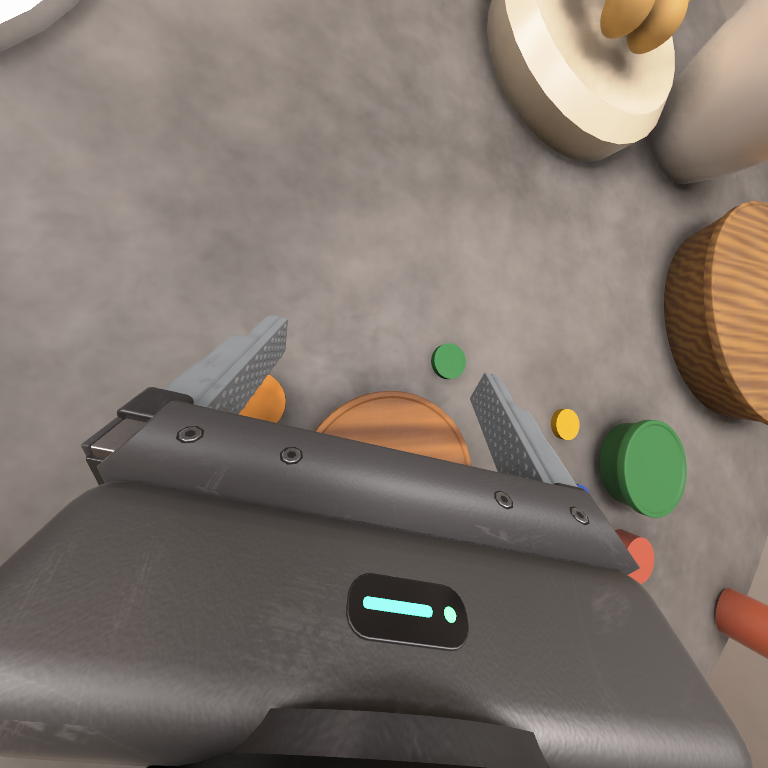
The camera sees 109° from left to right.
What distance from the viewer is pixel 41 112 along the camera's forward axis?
8.30 inches

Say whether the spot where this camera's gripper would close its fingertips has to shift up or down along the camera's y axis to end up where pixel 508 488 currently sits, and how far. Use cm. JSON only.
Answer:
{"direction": "down", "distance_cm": 3.9}

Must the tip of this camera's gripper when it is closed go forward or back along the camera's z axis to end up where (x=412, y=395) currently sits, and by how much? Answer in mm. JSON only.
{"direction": "forward", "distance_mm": 108}

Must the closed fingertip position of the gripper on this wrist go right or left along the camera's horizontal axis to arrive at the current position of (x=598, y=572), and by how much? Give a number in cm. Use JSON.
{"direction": "right", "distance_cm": 4.3}

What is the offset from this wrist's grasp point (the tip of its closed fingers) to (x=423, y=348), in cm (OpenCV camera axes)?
(4.3, -2.7, 14.8)

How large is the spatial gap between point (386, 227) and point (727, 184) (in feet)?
2.393

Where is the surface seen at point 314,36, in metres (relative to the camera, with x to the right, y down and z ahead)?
(-0.073, -0.365, 0.283)

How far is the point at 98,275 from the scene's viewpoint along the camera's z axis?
0.708ft

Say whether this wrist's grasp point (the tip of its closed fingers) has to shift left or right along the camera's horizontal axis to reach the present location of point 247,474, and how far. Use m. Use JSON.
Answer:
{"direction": "left", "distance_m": 0.028}

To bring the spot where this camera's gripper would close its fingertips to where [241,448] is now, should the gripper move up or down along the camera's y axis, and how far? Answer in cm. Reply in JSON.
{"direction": "down", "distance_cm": 2.6}

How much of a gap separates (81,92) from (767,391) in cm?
88.4

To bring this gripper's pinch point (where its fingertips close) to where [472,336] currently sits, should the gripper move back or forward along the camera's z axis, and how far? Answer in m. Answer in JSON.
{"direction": "forward", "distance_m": 0.169}

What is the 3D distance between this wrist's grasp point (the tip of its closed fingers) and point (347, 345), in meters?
0.131

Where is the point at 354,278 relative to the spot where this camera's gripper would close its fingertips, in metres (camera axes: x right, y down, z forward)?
(-0.032, -0.097, 0.128)

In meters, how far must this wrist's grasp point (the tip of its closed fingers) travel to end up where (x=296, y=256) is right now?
0.181

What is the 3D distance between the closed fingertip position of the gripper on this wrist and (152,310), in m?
0.214

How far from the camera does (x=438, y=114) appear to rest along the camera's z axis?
1.065 feet

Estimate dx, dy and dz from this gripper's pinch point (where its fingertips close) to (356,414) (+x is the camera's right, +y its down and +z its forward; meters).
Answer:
(-0.026, 0.040, 0.092)

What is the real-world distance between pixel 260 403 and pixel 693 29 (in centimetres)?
102.5

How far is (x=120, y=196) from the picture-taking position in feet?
0.732
